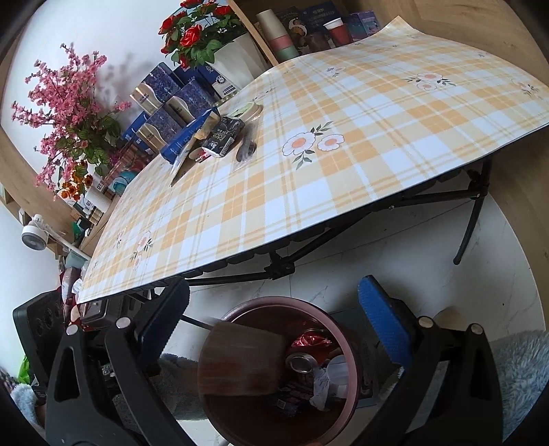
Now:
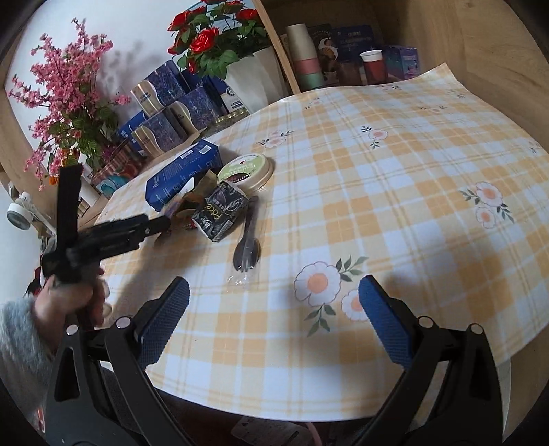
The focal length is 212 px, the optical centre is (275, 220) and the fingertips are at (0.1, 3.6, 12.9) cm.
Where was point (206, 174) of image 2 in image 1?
[209, 115]
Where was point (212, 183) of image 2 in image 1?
[215, 120]
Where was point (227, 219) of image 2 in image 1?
[229, 136]
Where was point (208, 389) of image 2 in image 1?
[216, 245]
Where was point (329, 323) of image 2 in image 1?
[311, 157]
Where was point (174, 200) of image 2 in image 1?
[186, 146]
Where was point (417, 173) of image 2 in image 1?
[367, 78]
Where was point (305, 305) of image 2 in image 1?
[291, 156]
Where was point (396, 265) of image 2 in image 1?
[354, 118]
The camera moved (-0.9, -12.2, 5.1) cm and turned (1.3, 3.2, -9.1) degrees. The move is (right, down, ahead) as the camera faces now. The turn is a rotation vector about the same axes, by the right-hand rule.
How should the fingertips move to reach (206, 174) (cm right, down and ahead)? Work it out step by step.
Match in image 1: (209, 115)
Lens distortion: too large to triangulate
Estimated depth ≈ 24.8 cm
Right of the camera ≈ -8.5 cm
Down from the camera ≈ -5.6 cm
Offset = (right, down, depth) - fingertips = (-8.5, -5.6, 24.8) - (0.1, 3.6, 12.9) = (-8.6, -9.2, 11.9) cm
Would closing now pinch that exact spot? no
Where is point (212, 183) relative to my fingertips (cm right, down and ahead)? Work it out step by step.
Match in image 1: (215, 120)
Lens distortion: too large to triangulate
Estimated depth ≈ 25.5 cm
Right of the camera ≈ -7.8 cm
Down from the camera ≈ -4.6 cm
Offset = (right, down, depth) - fingertips = (-7.8, -4.6, 25.5) - (0.1, 3.6, 12.9) = (-7.9, -8.2, 12.6) cm
Would closing now pinch that exact spot? no
